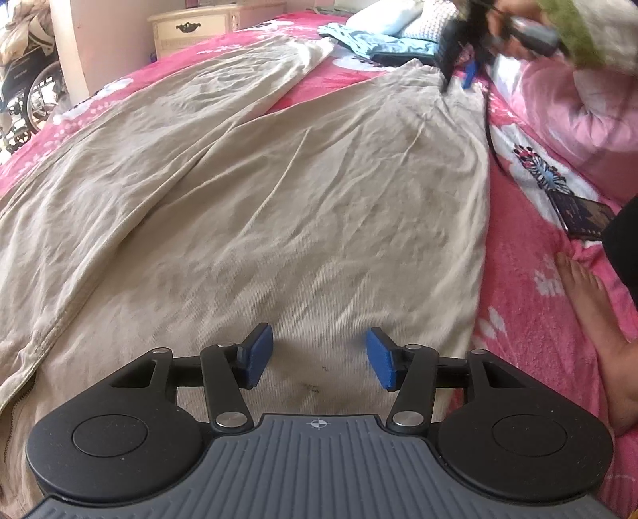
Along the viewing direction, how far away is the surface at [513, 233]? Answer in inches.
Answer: Seen from the camera, the surface at [513, 233] lies at a depth of 9.2 inches.
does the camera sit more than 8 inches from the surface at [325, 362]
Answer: no
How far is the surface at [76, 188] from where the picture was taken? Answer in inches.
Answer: The surface at [76, 188] sits 8.2 inches from the camera.
